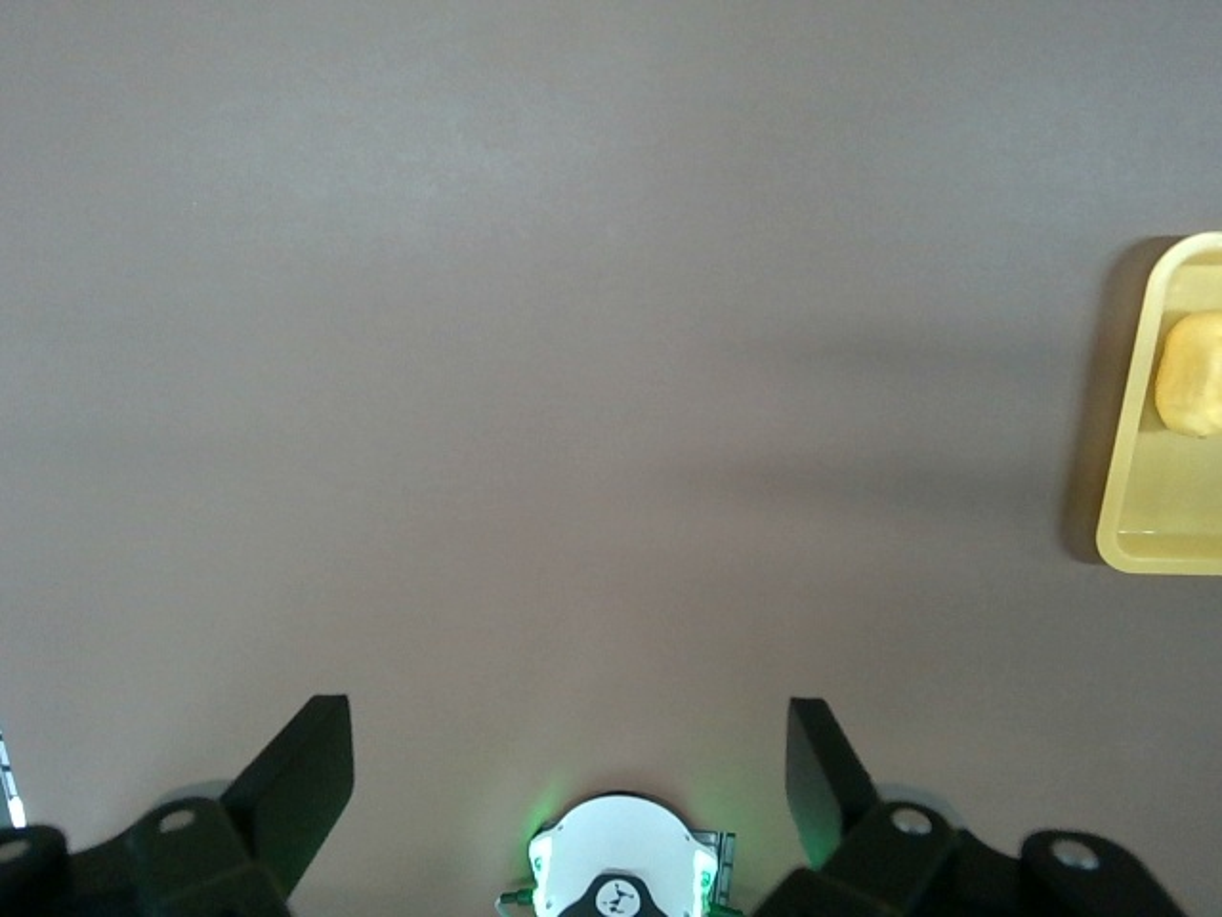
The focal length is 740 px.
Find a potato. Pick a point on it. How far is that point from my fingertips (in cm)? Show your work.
Where the fingertips would meet: at (570, 746), depth ~ 16.4 cm
Potato: at (1192, 373), depth ~ 52.7 cm
Forward = object depth - fingertip depth = 52.7 - 16.4 = 36.3 cm
Right of the fingertips ~ 42.4 cm
Down from the fingertips ~ -12.9 cm
Straight-line distance = sqrt(forward**2 + right**2 + down**2) = sqrt(36.3**2 + 42.4**2 + (-12.9)**2) = 57.3 cm
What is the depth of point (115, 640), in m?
0.706
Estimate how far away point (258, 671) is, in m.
0.702
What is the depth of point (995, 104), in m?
0.519
